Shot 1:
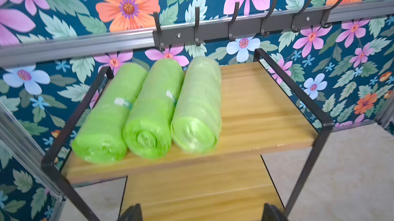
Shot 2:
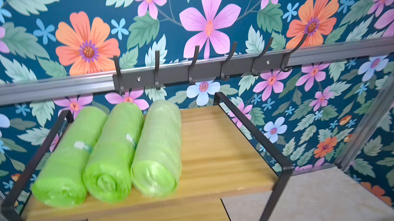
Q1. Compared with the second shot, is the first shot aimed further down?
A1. Yes

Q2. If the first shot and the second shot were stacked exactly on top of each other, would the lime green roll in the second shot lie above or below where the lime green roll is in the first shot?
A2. Below

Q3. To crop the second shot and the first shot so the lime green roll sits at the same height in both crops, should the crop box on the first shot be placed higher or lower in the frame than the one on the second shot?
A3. Higher

